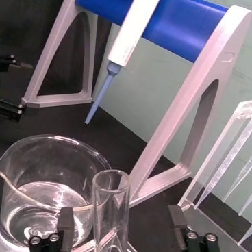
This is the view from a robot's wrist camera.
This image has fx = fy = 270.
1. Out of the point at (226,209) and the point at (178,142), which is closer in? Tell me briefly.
The point at (226,209) is in front.
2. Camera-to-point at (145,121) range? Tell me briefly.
I'd say 91.6 cm.
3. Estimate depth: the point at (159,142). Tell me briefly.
Looks like 34.5 cm.
